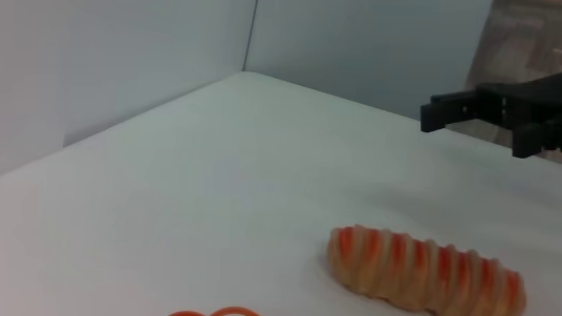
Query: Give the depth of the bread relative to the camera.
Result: 43.7 centimeters.
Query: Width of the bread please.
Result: 5.1 centimeters.
